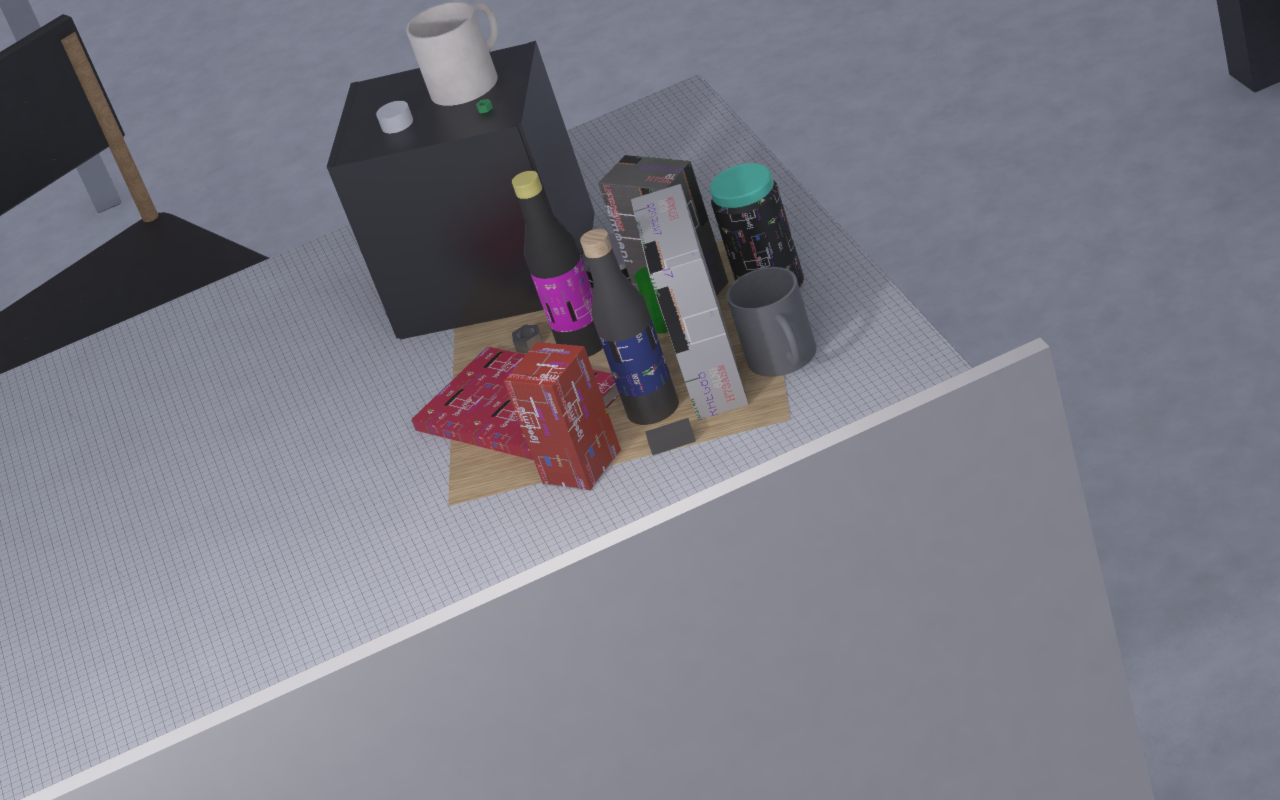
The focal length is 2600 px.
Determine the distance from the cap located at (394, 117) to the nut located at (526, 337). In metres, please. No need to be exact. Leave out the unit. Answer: 0.3
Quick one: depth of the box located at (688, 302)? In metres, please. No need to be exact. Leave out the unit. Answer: 2.7
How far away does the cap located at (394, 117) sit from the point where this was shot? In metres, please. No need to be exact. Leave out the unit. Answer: 3.0
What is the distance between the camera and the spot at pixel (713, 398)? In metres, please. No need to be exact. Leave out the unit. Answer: 2.8
